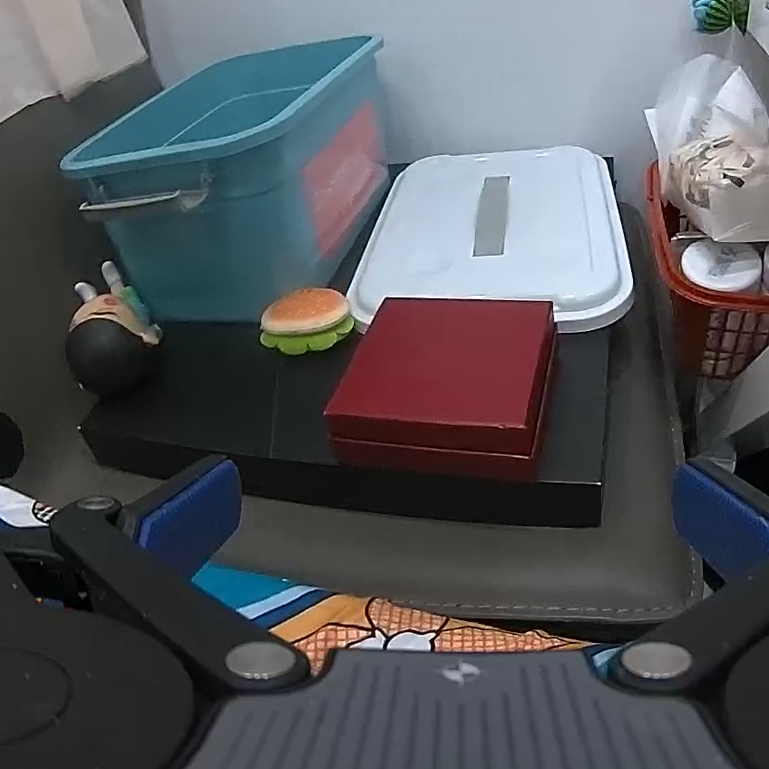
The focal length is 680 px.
If the teal bin at <235, 181> were pushed to the left in the image, would it end up nearer the photo's centre?
a. yes
b. no
Answer:
b.
Suppose the toy burger at <306, 319> and the black-headed doll at <108, 340> swapped spots. In the image, which side of the toy burger at <306, 319> would the black-headed doll at <108, 340> then be on: right or left?
a. right
b. left
Answer:
a.
Is the low black platform at <253, 417> the wrong answer to 'which is more to the right in this image, the low black platform at <253, 417> or the black-headed doll at <108, 340>?'
a. yes
b. no
Answer:
b.
